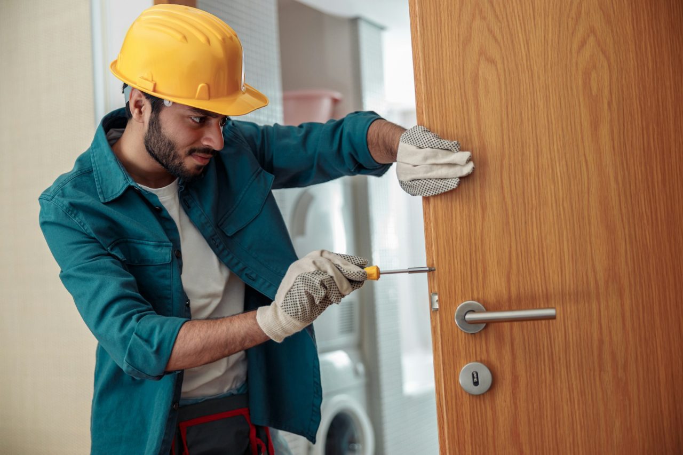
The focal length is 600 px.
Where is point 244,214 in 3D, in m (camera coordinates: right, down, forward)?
(-0.22, -0.03, 1.37)

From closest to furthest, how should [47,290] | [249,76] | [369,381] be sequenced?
[47,290]
[249,76]
[369,381]

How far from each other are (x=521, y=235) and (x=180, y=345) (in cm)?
64

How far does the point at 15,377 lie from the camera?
1851 millimetres

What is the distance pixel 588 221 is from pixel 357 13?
2.33m

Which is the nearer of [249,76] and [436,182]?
[436,182]

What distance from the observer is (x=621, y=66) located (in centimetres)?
106

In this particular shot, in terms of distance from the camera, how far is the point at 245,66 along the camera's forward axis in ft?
7.14

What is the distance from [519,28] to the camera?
105cm

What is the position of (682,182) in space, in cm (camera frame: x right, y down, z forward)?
(61, -8, 107)

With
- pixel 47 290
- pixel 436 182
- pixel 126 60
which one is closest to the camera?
pixel 436 182

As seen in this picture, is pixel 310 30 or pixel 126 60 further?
pixel 310 30

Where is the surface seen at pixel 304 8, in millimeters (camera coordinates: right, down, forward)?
(-199, -1175, 3191)

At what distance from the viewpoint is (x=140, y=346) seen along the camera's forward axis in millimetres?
1065

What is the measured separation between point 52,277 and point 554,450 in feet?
4.55

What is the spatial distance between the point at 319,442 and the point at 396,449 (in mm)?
820

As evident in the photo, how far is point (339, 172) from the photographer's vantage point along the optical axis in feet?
4.68

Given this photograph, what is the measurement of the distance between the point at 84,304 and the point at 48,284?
0.68m

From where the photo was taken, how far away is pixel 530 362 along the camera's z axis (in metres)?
1.03

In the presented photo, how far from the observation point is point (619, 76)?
1.06 metres

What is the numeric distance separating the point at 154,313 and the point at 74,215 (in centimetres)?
27

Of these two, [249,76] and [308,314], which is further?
[249,76]

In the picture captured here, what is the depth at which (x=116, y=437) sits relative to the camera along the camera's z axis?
1240 mm
